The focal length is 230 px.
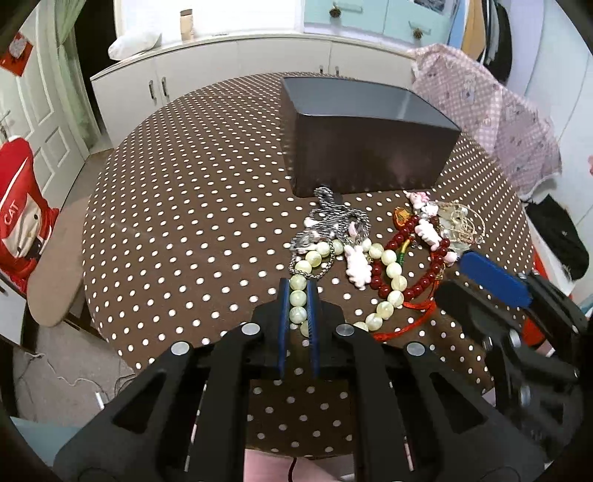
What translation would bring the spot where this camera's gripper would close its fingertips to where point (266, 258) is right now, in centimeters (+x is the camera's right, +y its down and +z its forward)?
(-1.9, -1.7, 0.8)

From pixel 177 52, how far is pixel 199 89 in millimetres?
632

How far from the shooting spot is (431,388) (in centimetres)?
4.6

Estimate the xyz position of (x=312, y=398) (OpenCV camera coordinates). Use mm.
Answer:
(7, 83, 90)

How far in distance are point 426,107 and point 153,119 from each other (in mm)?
353

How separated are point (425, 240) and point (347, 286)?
0.070 meters

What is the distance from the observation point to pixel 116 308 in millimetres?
106

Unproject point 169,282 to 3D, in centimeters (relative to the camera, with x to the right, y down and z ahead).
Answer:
(-7.8, 3.2, 12.2)

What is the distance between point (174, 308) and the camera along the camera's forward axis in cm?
11.3

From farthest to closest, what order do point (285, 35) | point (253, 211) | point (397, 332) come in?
point (285, 35) > point (253, 211) > point (397, 332)

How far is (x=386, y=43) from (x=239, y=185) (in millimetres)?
1104

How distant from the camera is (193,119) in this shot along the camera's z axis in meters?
0.253

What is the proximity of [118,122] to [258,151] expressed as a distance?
1.139 meters

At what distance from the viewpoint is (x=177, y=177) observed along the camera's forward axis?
0.181 m

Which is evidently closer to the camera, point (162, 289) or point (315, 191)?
point (162, 289)

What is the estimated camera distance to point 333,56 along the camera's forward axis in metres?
0.738

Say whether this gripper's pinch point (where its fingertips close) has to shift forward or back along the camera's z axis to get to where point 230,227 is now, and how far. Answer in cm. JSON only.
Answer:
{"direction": "forward", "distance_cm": 2.0}

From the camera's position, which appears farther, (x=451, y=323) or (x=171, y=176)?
(x=171, y=176)

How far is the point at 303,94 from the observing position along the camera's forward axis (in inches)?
7.23

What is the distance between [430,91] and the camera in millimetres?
781

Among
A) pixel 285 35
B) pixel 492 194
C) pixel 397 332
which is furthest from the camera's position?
pixel 285 35

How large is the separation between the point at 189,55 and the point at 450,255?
41.11 inches

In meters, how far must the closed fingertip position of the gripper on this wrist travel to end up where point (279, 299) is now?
0.033

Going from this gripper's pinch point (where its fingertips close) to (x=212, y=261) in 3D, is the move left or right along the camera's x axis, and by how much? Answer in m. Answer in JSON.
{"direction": "left", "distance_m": 0.053}

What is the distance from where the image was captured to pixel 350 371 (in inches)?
2.44

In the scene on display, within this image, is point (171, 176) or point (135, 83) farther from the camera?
point (135, 83)

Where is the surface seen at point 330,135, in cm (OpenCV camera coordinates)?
(2.0, -5.8, 13.2)
